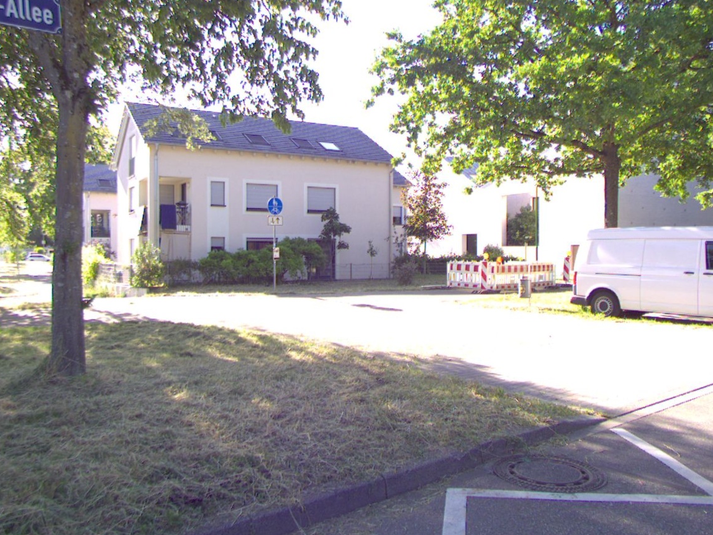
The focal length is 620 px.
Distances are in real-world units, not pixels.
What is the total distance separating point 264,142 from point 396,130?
586 inches

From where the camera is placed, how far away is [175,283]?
1134 inches

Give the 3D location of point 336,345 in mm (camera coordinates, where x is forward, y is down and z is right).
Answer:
(8844, 1073, -299)

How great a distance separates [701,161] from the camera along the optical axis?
2613 centimetres

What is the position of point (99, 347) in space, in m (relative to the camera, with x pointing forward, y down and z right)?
(8.38, 1.07, -3.55)

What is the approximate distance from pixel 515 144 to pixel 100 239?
43647mm

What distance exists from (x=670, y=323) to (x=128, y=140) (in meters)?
31.0

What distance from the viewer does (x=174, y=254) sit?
31139 millimetres

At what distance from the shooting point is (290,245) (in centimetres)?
3106

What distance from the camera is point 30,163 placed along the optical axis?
18569 millimetres

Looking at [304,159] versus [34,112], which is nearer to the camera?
[34,112]

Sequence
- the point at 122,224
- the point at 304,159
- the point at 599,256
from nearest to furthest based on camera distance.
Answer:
the point at 599,256
the point at 304,159
the point at 122,224

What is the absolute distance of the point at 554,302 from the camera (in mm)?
16700

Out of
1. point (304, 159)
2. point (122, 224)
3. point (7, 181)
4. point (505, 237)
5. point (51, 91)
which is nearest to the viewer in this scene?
point (51, 91)

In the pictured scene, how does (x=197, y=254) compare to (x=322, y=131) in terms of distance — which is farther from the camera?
(x=322, y=131)

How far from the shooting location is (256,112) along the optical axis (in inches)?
327

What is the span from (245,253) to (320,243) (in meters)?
3.80

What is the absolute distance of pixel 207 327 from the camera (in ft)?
34.2

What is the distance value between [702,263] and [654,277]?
39.2 inches

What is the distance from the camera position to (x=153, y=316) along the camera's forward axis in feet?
42.9

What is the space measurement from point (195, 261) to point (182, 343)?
70.0 ft

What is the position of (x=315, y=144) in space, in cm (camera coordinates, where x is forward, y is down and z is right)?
(3579, -693, -240)

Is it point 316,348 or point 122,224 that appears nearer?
point 316,348
